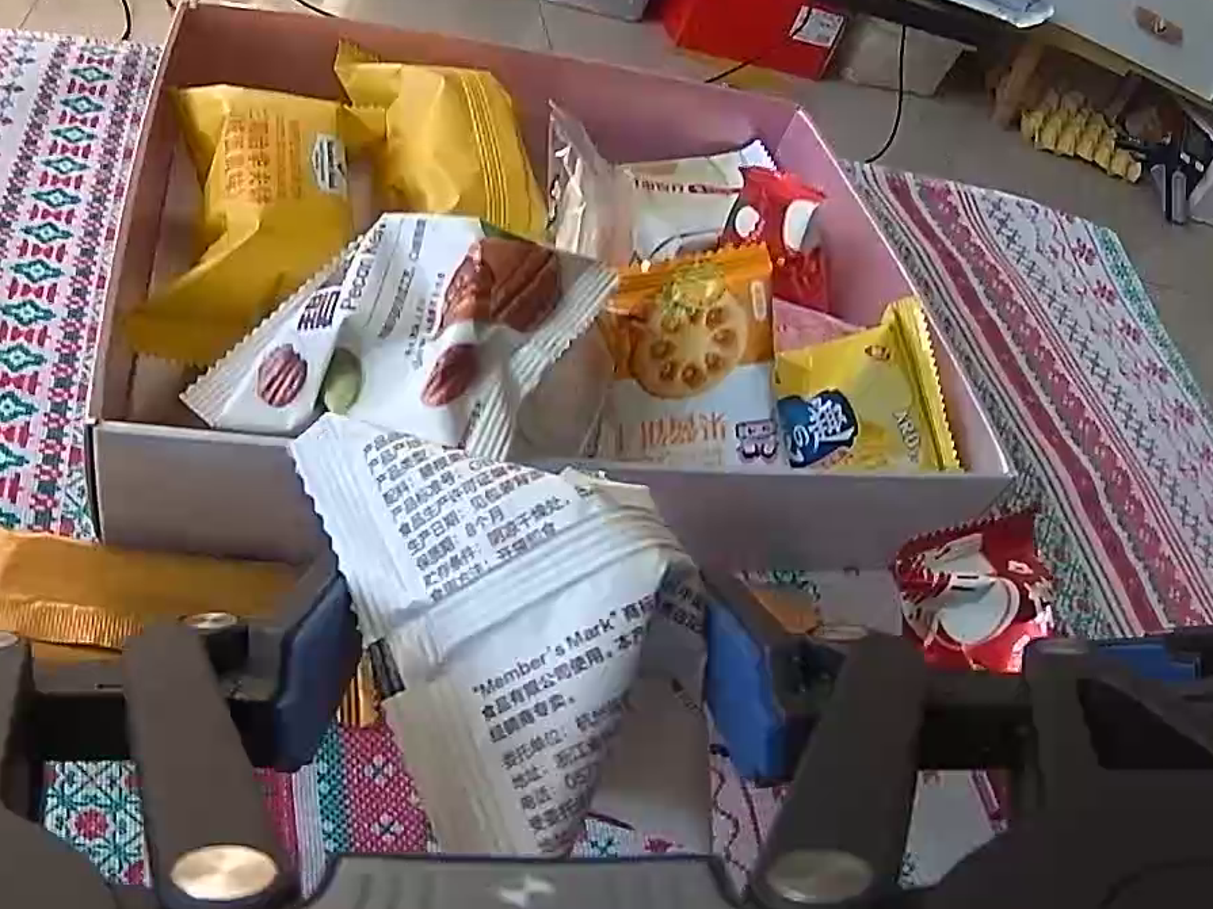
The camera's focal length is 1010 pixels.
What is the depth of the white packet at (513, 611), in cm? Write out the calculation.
Physical span ≈ 4.1 cm
Endpoints: (387, 656), (682, 551)
Span in the image = √((682 − 387)² + (656 − 551)²) = 313 px
Distance from the camera = focal length × physical span ÷ span in the image = 1010 × 4.1 ÷ 313 = 13.2 cm
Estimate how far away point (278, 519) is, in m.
0.222
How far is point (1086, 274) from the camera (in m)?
0.487
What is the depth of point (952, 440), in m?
0.280
